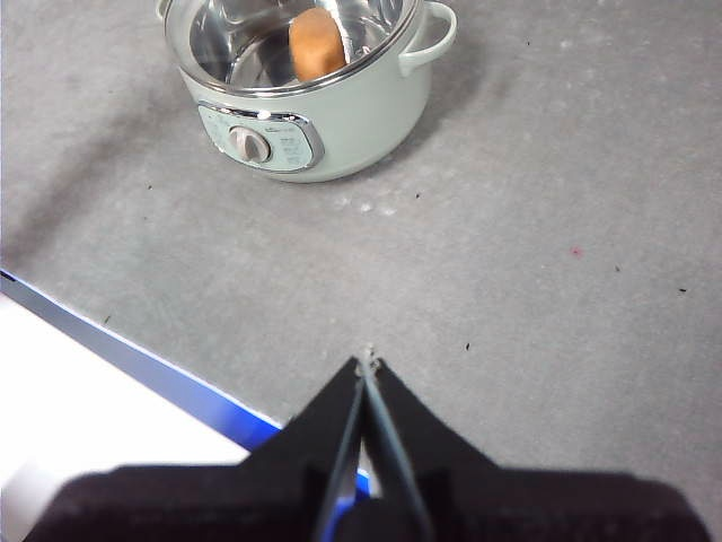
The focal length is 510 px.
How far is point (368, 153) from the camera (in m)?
0.494
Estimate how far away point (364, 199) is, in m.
0.520
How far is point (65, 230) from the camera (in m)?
0.556
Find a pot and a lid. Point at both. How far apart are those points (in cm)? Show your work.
Pot: pixel (322, 129), depth ~ 44.6 cm
Lid: pixel (229, 44), depth ~ 51.0 cm
Gap across the image ~ 14.1 cm
Depth gap = 51.0 - 44.6 = 6.4 cm
Distance = sqrt(gap across the image**2 + depth gap**2) = sqrt(14.1**2 + 6.4**2) = 15.5 cm
